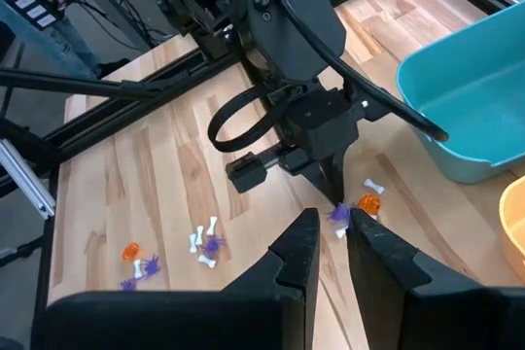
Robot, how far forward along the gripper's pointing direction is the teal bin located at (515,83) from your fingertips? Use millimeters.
About 284 millimeters.
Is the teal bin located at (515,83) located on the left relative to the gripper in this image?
No.
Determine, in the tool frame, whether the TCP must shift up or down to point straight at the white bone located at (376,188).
Down.
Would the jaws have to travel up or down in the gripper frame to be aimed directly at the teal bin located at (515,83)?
Up.
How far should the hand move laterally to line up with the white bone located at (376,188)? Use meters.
Right 0.067 meters.
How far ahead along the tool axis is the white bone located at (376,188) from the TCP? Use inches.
About 9.2 inches.
